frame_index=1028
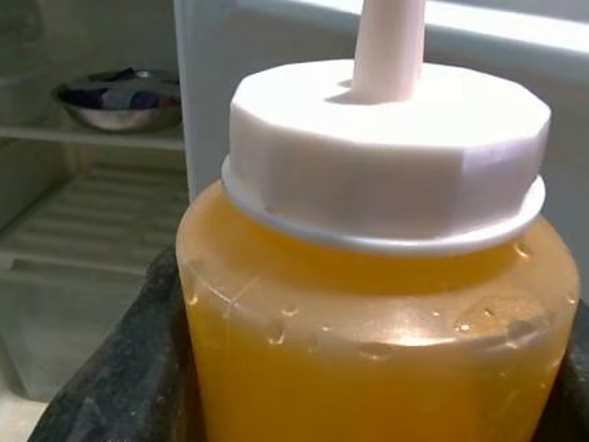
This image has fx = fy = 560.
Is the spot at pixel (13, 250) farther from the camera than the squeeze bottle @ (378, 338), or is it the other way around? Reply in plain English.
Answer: The spot at pixel (13, 250) is the more distant one.
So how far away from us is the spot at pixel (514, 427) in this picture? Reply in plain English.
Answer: It's 2.4 inches away.
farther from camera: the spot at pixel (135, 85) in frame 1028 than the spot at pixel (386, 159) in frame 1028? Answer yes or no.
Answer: yes
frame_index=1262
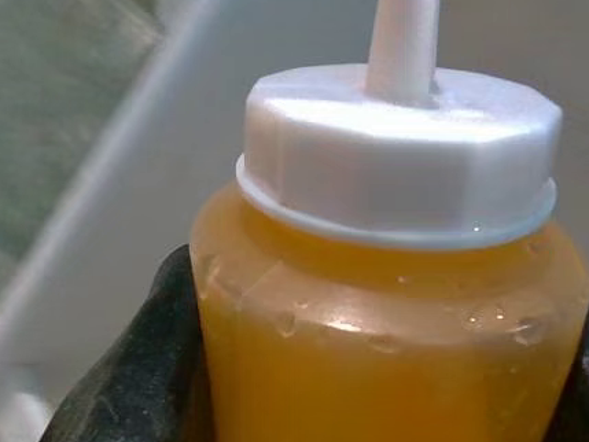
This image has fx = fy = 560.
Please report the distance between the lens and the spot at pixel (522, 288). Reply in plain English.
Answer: 2.3 inches from the camera.
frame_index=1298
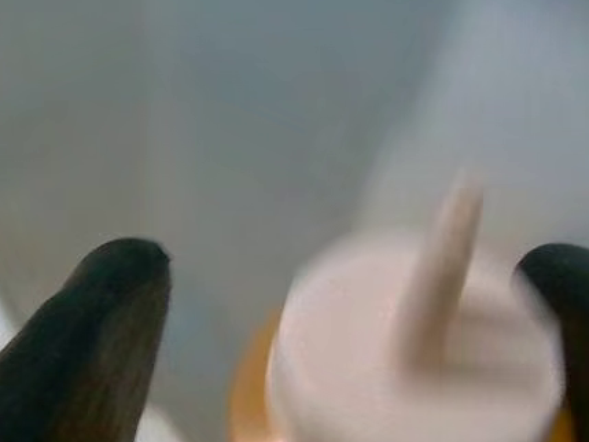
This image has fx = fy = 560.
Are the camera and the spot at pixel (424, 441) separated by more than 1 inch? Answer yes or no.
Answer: yes
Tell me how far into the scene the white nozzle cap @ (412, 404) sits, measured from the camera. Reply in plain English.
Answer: That's 2.6 inches.
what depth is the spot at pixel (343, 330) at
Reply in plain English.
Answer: Around 2.8 inches.
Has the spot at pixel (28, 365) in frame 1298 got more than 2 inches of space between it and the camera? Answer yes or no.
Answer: yes
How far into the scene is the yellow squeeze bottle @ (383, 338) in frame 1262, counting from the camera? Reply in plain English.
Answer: Somewhere near 2.1 inches.
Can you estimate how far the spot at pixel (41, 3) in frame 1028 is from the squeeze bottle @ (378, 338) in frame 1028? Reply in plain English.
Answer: Straight line: 32.9 inches.
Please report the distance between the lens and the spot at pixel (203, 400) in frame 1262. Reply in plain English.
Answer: I'd estimate 2.6 inches.
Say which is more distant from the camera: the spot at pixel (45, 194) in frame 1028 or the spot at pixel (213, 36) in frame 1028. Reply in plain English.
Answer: That's the spot at pixel (45, 194) in frame 1028.
